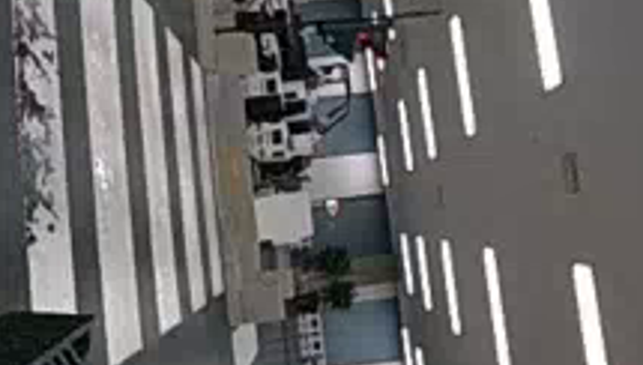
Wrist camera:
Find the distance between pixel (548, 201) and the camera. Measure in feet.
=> Roughly 15ft.
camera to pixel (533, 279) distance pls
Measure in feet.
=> Roughly 17ft.
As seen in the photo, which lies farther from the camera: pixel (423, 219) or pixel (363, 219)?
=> Pixel (363, 219).
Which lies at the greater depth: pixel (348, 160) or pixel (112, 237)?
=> Pixel (348, 160).
